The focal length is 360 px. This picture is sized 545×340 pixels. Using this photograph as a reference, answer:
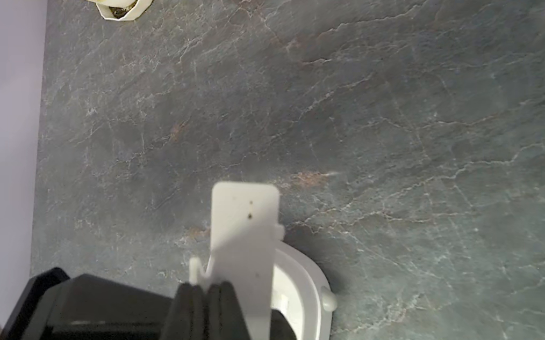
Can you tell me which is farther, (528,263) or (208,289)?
(528,263)

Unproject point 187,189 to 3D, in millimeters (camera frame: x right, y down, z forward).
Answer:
(-89, 17, 369)

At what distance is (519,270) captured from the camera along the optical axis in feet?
0.741

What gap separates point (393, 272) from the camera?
260 millimetres

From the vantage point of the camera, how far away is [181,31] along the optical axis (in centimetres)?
37.3

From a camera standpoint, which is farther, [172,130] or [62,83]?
[62,83]

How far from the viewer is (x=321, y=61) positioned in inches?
11.07

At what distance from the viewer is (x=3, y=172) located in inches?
23.57

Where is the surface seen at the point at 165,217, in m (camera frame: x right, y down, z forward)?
(-0.117, 0.046, 0.388)

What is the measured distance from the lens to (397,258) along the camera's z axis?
0.258 meters

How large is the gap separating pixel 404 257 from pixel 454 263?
26 millimetres

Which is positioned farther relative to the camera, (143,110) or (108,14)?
(108,14)

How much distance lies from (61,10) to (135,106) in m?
0.321

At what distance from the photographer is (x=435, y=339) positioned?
0.249 meters

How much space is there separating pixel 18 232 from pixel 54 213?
146 mm

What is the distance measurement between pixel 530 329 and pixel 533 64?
0.125 metres

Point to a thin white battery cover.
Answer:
[241,229]

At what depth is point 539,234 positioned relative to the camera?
0.220 metres
